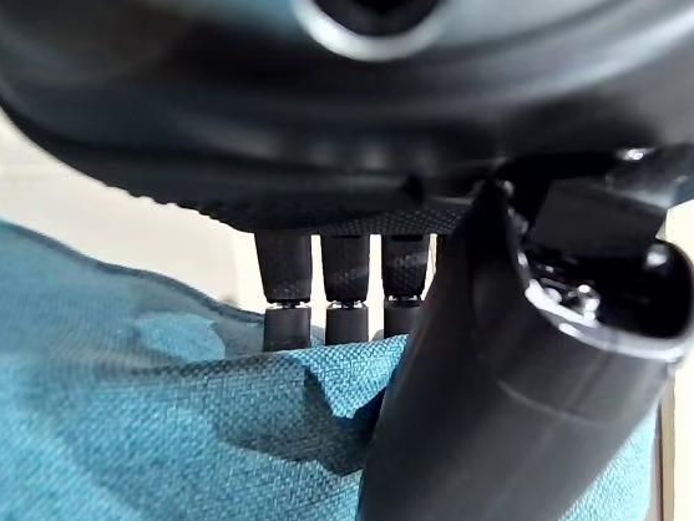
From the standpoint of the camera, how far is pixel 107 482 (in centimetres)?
9.7

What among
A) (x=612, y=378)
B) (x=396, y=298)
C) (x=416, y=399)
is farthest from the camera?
(x=396, y=298)

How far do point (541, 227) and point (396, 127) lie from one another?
0.093 ft

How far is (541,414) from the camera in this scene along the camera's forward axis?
0.054 meters

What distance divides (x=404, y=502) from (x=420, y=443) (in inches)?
0.57

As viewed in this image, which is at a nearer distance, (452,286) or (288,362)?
(452,286)

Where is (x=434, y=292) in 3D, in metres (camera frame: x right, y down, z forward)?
(0.016, 0.006, 0.070)

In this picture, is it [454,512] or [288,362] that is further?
[288,362]

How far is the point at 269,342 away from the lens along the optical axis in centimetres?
12.3

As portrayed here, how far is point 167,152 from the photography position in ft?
0.206

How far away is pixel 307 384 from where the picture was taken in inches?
3.58

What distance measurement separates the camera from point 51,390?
0.107m

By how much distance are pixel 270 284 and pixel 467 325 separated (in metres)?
0.082

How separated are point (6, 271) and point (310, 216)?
10.6 cm

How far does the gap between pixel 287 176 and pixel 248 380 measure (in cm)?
5.0

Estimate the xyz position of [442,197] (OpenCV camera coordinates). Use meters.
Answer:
(0.018, -0.012, 0.070)

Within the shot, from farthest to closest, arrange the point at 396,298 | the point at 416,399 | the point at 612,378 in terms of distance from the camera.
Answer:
the point at 396,298 → the point at 416,399 → the point at 612,378

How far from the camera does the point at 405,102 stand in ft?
0.175

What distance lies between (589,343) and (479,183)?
0.031 metres

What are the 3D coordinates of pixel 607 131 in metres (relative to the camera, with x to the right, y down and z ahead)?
(0.039, -0.019, 0.053)

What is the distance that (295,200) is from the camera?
0.248 feet

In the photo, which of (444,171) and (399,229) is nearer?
(444,171)

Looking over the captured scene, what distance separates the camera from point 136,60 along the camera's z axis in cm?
5.3
